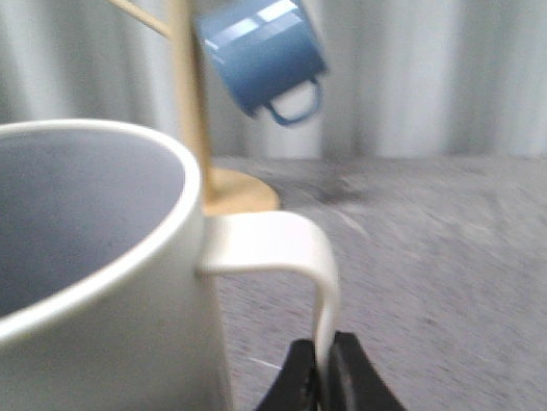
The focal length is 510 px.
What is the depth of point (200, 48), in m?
0.34
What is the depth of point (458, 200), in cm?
44.1
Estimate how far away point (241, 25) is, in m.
0.31
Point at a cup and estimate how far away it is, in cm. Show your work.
Position in the image: (259, 41)
Endpoints: (224, 81), (317, 38)
Span in the image = √((317 - 224)² + (81 - 38)²) = 102 px
Actual span ≈ 6.4 cm
Depth = focal length · actual span / span in the image = 510 · 6.4 / 102 = 32.0 cm
